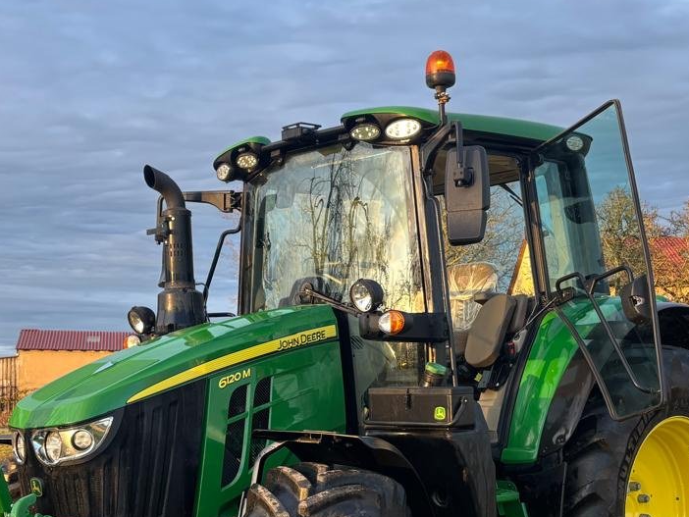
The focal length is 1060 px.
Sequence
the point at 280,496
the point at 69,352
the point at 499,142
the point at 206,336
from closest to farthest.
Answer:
1. the point at 280,496
2. the point at 206,336
3. the point at 499,142
4. the point at 69,352

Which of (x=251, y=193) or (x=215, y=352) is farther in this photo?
(x=251, y=193)

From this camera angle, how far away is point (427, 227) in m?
4.58

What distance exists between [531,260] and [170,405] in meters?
2.15

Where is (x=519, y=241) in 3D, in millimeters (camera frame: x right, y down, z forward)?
(858, -77, 5227)

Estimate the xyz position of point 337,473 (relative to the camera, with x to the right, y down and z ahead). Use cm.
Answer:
(-3, 74, 362)

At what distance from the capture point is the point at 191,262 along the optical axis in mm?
5257

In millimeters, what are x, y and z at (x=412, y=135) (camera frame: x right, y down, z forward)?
(290, -511, 4571)

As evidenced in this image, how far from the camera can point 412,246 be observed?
4.58m

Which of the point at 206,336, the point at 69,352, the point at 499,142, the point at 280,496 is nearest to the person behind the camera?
the point at 280,496

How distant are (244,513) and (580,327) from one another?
82.1 inches

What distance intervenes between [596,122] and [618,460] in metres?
1.56

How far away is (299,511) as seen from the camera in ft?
11.2

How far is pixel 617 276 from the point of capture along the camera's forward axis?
5222 mm

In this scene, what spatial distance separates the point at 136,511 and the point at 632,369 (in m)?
2.40

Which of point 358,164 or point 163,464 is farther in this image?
point 358,164

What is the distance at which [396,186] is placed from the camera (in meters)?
4.66

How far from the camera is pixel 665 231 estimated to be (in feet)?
108

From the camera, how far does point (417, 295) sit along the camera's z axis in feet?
14.8

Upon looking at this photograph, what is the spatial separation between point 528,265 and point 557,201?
0.40 metres

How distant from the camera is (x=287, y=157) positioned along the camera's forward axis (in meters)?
5.08

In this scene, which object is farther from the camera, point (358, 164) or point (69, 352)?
point (69, 352)

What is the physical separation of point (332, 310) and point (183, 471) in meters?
1.01
